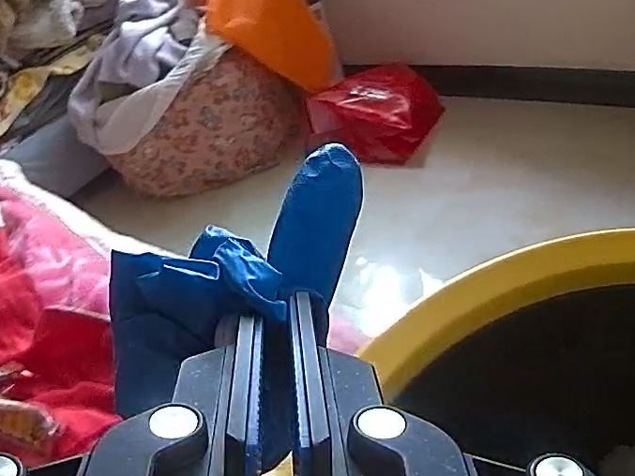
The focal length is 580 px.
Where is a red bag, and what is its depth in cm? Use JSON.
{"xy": [378, 106], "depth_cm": 143.8}
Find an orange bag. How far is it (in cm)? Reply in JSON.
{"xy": [270, 22], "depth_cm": 148.1}
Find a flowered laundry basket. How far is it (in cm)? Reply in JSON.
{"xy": [204, 125], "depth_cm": 148.8}
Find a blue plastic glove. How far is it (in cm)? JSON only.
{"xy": [223, 293], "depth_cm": 12.4}
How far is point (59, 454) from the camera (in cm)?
27.1
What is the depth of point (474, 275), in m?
0.260
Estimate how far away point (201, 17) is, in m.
1.566
